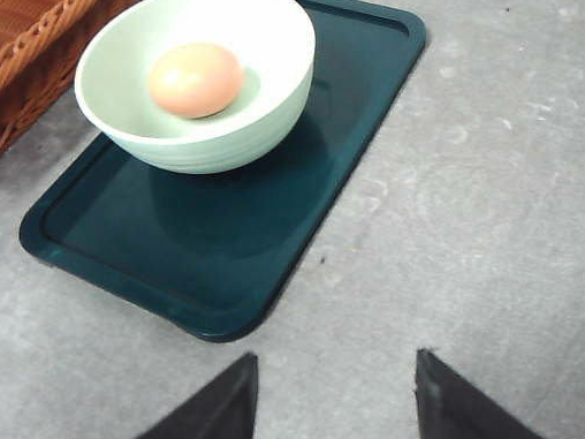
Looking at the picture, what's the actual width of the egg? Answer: approximately 0.055 meters
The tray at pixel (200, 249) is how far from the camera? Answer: approximately 0.292 meters
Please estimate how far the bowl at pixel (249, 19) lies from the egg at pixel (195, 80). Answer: approximately 0.055 meters
